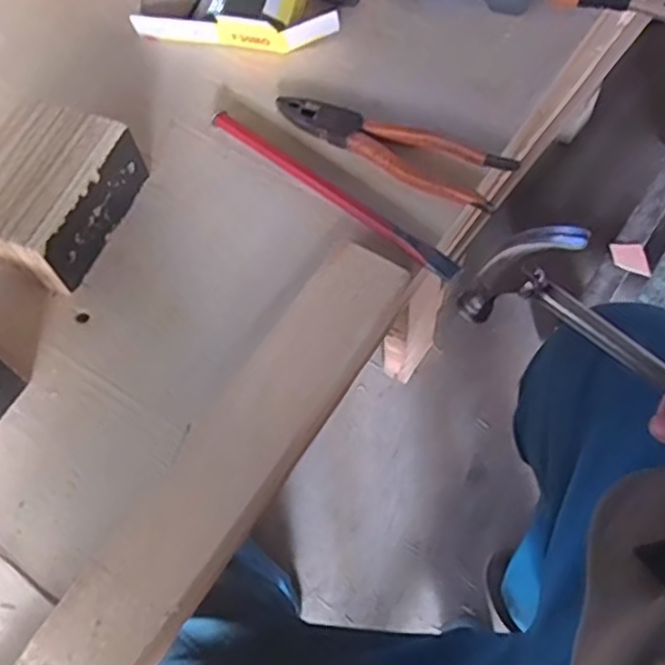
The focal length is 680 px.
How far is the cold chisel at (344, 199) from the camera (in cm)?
52.2
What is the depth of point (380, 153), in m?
0.529
